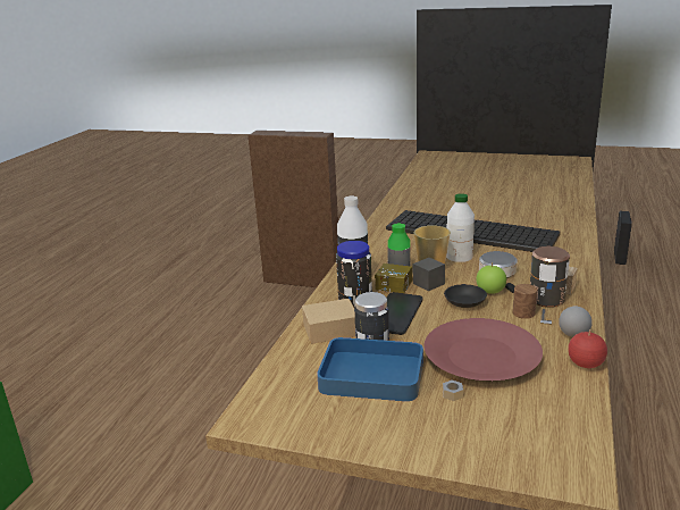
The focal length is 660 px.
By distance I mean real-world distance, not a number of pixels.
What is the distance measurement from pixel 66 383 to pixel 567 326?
2136 millimetres

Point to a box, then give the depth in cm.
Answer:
[329,320], 127.9 cm

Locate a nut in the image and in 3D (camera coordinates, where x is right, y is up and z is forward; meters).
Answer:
(452,390), at (0.188, -0.226, 1.104)

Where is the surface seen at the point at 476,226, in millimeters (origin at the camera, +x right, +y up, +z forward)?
(361, 75, 1753)

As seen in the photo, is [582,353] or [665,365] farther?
[665,365]

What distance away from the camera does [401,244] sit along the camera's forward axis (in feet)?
4.903

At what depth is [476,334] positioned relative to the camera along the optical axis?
4.199ft

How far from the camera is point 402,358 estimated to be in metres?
1.224

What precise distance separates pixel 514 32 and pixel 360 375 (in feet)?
5.063

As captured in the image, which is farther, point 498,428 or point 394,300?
point 394,300

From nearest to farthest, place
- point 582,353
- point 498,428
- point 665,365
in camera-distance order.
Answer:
point 498,428
point 582,353
point 665,365

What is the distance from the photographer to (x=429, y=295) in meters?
1.448

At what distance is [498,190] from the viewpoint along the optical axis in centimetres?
205.9

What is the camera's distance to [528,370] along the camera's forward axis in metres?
1.136

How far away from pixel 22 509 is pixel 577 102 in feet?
7.356

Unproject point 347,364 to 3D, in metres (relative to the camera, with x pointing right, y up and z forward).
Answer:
(0.015, -0.200, 1.215)

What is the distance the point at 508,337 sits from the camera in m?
1.258

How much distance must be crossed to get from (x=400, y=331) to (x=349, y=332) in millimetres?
101

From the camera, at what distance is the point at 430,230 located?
1.569 meters

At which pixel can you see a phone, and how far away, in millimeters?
(402, 311), 1372 millimeters
